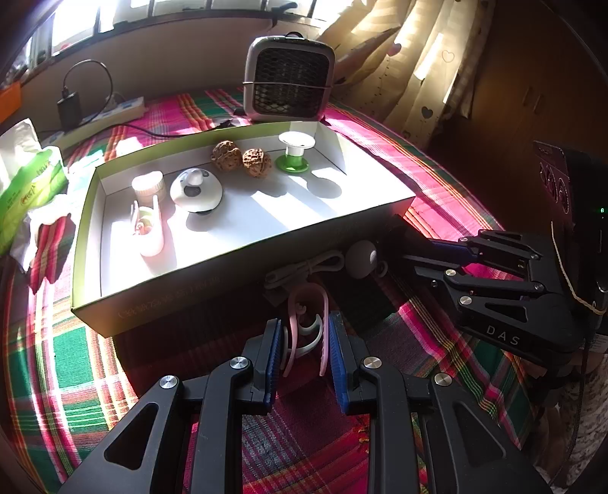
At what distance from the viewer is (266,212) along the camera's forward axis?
17.7 cm

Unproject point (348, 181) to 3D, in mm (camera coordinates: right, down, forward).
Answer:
(45, -79, 226)

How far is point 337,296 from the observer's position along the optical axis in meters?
0.147

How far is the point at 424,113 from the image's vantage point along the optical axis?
2.217ft

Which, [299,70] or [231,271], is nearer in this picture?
[231,271]

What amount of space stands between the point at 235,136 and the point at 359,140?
19.9 centimetres

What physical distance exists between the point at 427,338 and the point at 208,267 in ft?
0.473

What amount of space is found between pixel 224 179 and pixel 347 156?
0.124 m

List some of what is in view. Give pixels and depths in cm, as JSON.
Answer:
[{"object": "pink clip", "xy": [304, 312], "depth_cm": 11.9}, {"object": "tray", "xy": [236, 266], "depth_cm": 11.5}, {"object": "plaid tabletop", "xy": [437, 179], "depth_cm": 29.7}]

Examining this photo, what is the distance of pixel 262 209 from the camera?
7.01 inches

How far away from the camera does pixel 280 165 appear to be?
8.47 inches

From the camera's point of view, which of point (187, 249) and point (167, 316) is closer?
point (167, 316)

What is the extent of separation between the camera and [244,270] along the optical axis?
12.0cm

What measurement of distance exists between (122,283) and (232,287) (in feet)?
0.251

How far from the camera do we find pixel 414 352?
13.1 centimetres

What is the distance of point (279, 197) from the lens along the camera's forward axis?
0.626ft

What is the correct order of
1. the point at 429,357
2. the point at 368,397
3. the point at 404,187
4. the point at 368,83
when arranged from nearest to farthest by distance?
the point at 368,397
the point at 429,357
the point at 404,187
the point at 368,83

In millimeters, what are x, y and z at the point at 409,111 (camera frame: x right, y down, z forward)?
(402, -559, 699)
